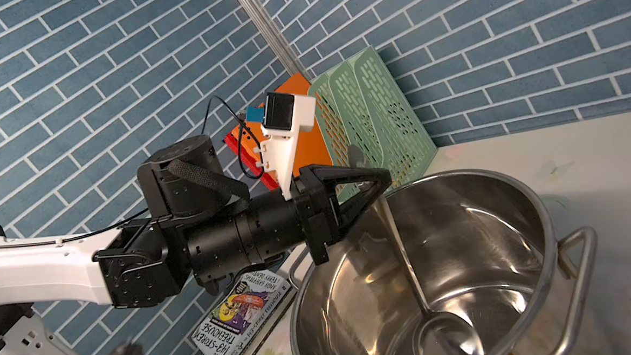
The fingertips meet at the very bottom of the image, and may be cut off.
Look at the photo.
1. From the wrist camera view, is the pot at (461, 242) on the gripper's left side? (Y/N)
N
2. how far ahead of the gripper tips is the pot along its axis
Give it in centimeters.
29.9 cm
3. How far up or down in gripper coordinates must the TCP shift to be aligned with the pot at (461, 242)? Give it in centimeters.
down by 21.9 cm
